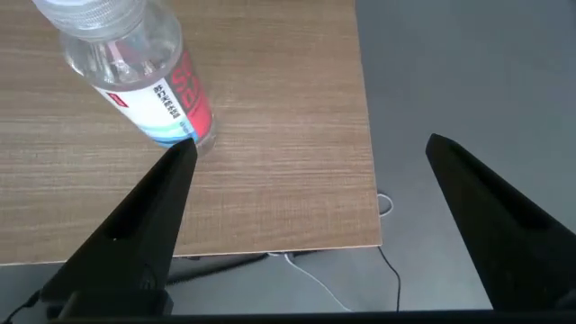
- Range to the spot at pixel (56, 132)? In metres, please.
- Roughly 0.283 metres.
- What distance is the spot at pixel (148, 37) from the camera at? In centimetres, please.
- Its depth is about 15.0 centimetres.
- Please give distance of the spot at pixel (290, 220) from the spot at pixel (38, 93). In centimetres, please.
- Around 27.9 centimetres.
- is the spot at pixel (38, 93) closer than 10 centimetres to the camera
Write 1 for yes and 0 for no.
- 0
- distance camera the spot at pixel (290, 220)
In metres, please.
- 0.288 metres or so.
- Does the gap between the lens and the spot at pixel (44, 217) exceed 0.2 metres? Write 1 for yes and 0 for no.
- 1
